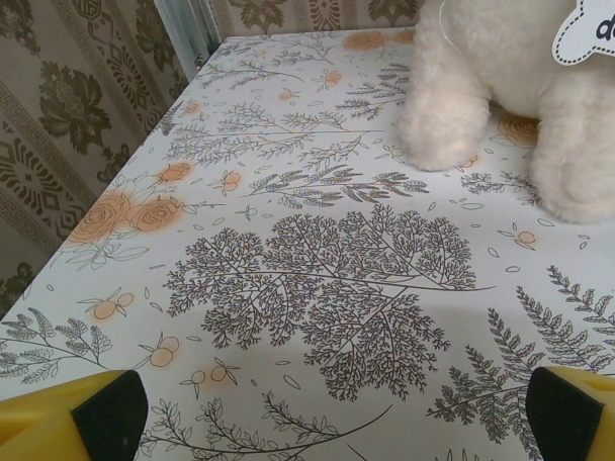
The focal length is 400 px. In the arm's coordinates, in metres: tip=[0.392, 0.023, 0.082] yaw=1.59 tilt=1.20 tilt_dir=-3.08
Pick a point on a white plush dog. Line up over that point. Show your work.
White plush dog: at (506, 91)
Spot straight below the gripper: (357, 459)
Gap right in the image ≈ 0.088 m
Gap up in the image ≈ 0.150 m
Image right, in the arm's axes = (cos(yaw), sin(yaw)) = (cos(1.59), sin(1.59)) = (-0.019, 1.000)
Image up, in the arm's axes = (-sin(yaw), cos(yaw)) = (-1.000, -0.019)
Move = gap right · image right + gap up · image up = 0.088 · (-0.019, 1.000) + 0.150 · (-1.000, -0.019) = (-0.152, 0.085) m
Target = tip + move = (0.392, 0.023) + (-0.152, 0.085) = (0.240, 0.108) m
Distance to move = √((-0.152)² + 0.085²) = 0.174 m
Already lined up (within 0.02 m)? 0.174 ≥ 0.02, so no
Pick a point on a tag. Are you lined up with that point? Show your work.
Tag: at (607, 30)
Spot straight below the gripper: (357, 459)
Gap right in the image ≈ 0.108 m
Gap up in the image ≈ 0.120 m
Image right, in the arm's axes = (cos(yaw), sin(yaw)) = (cos(1.59), sin(1.59)) = (-0.019, 1.000)
Image up, in the arm's axes = (-sin(yaw), cos(yaw)) = (-1.000, -0.019)
Move = gap right · image right + gap up · image up = 0.108 · (-0.019, 1.000) + 0.120 · (-1.000, -0.019) = (-0.122, 0.106) m
Target = tip + move = (0.392, 0.023) + (-0.122, 0.106) = (0.270, 0.129) m
Distance to move = √((-0.122)² + 0.106²) = 0.162 m
Lined up (within 0.02 m)? 0.162 ≥ 0.02, so no
